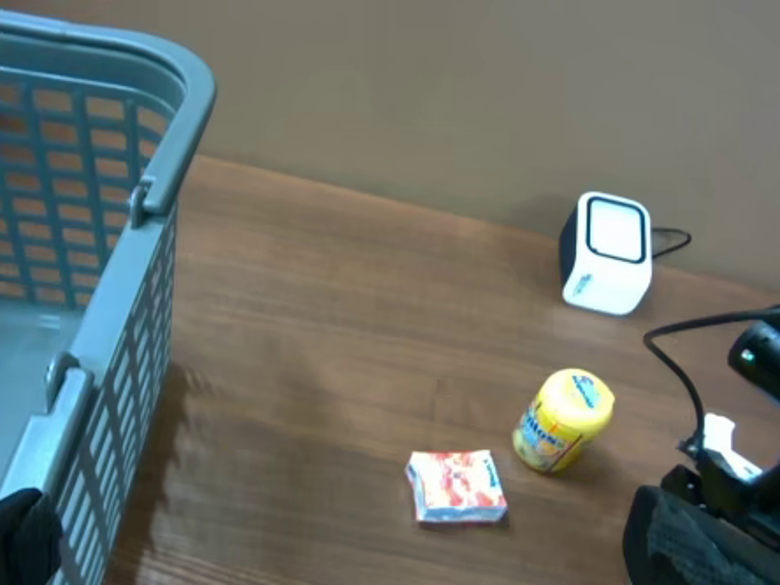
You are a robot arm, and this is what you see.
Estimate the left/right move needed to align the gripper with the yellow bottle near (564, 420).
right by 18 centimetres
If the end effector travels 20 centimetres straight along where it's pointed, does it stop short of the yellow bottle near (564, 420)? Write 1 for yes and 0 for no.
1
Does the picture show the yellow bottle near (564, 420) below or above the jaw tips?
above
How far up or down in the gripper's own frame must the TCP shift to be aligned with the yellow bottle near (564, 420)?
down by 21 centimetres
